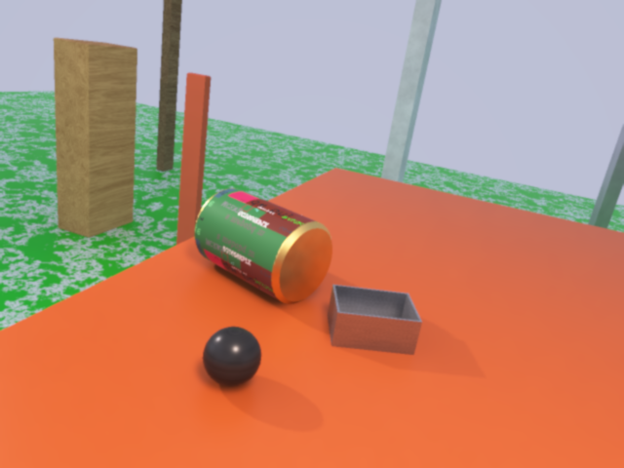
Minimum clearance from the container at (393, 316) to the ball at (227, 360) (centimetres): 7.0 centimetres
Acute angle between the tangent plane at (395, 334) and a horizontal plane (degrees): 90 deg
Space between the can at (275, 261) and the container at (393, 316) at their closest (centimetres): 2.6 centimetres
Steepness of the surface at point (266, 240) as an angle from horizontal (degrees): 56 deg
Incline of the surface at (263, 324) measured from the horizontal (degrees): 0 deg
